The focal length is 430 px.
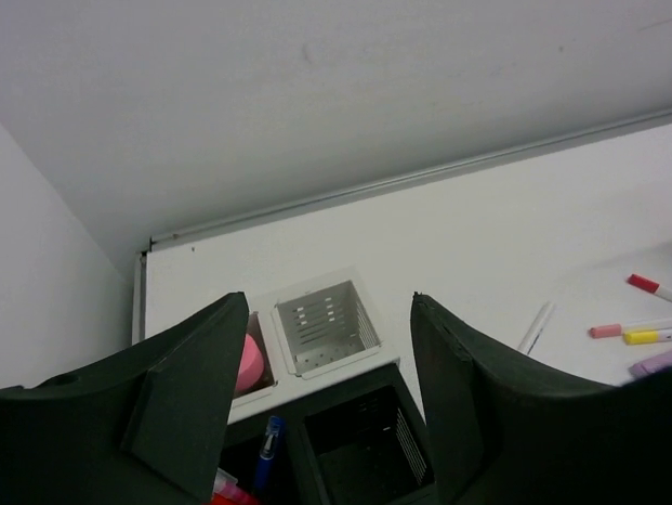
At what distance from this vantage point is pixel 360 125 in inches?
25.37

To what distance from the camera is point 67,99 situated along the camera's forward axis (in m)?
0.517

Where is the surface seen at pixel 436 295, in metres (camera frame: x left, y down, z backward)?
(-0.128, 0.054, -0.537)

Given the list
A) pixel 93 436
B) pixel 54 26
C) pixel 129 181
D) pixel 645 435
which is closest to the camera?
pixel 645 435

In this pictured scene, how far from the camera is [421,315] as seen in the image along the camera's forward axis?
131 mm

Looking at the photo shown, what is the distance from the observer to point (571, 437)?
0.161 feet

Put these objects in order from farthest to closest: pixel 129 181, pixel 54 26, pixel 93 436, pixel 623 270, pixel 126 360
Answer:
pixel 129 181, pixel 623 270, pixel 54 26, pixel 126 360, pixel 93 436

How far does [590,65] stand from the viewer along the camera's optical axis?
2.206 feet

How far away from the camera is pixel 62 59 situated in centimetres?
48.6

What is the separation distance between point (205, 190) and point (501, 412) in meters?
0.644

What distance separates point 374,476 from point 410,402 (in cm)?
11.9

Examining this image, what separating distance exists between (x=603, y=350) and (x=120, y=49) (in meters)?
0.655

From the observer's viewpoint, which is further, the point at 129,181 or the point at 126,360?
the point at 129,181

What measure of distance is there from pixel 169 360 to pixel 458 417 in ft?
0.204

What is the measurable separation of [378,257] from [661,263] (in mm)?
367

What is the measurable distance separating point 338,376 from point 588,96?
0.680 meters

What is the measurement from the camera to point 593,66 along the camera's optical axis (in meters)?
0.673

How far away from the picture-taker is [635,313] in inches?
19.47

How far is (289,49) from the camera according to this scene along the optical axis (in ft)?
1.774

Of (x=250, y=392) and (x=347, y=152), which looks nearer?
(x=250, y=392)

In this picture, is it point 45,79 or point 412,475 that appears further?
point 45,79

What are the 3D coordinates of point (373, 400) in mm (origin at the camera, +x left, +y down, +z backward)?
(-31, 120, -344)

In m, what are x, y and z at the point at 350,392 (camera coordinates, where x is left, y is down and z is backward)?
(-0.011, 0.110, -0.334)
